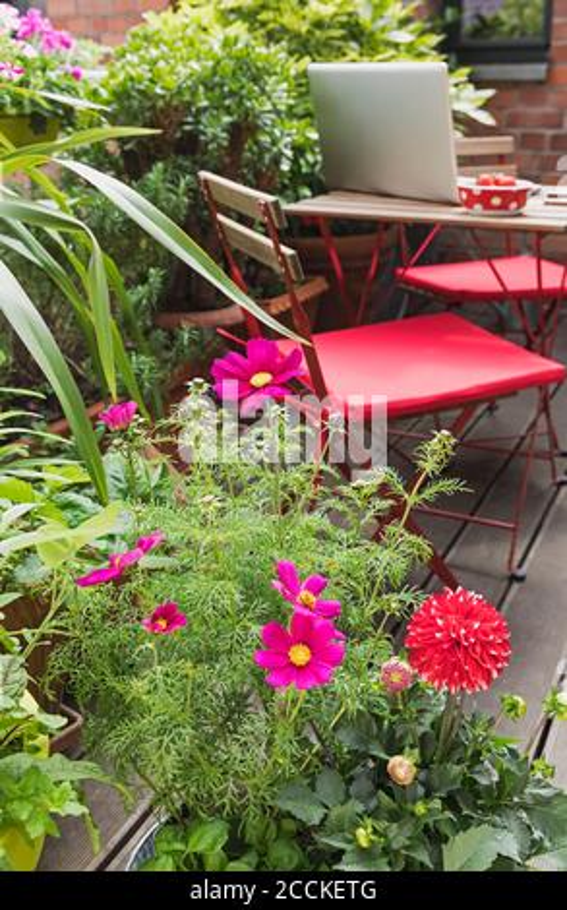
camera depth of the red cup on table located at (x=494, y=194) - 257.4 cm.
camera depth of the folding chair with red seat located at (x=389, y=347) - 262.7 cm.
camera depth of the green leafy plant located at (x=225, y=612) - 177.2 cm.
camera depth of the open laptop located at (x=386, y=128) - 264.8 cm.
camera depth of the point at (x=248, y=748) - 174.1 cm.
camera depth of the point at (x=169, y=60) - 296.0 cm.
